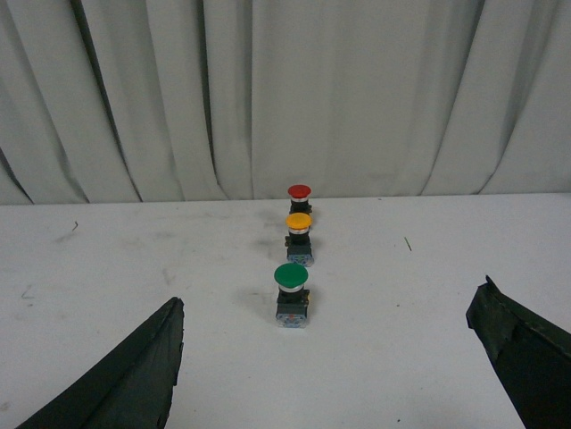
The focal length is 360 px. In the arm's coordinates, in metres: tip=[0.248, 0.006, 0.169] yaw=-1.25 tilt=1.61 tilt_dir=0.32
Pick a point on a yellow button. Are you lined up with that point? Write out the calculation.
Yellow button: pixel (298, 221)
Spot straight below the gripper: below the image
Gap right in the image ≈ 0.003 m
Gap up in the image ≈ 0.356 m
Image right, in the arm's axes = (cos(yaw), sin(yaw)) = (cos(-1.25), sin(-1.25)) = (0.315, -0.949)
Image up, in the arm's axes = (-sin(yaw), cos(yaw)) = (0.949, 0.315)
Move = gap right * image right + gap up * image up = 0.003 * (0.315, -0.949) + 0.356 * (0.949, 0.315) = (0.339, 0.109) m
Target = tip + move = (0.248, 0.006) + (0.339, 0.109) = (0.587, 0.115) m
Distance to move = sqrt(0.339^2 + 0.109^2) = 0.356 m
Lined up (within 0.02 m)? 0.356 >= 0.02, so no
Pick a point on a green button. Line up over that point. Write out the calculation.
Green button: pixel (290, 274)
Spot straight below the gripper: below the image
Gap right in the image ≈ -0.008 m
Gap up in the image ≈ 0.244 m
Image right, in the arm's axes = (cos(yaw), sin(yaw)) = (cos(-1.25), sin(-1.25)) = (0.315, -0.949)
Image up, in the arm's axes = (-sin(yaw), cos(yaw)) = (0.949, 0.315)
Move = gap right * image right + gap up * image up = -0.008 * (0.315, -0.949) + 0.244 * (0.949, 0.315) = (0.229, 0.084) m
Target = tip + move = (0.248, 0.006) + (0.229, 0.084) = (0.477, 0.090) m
Distance to move = sqrt(0.229^2 + 0.084^2) = 0.244 m
Lined up before moving (within 0.02 m)? 0.244 >= 0.02, so no
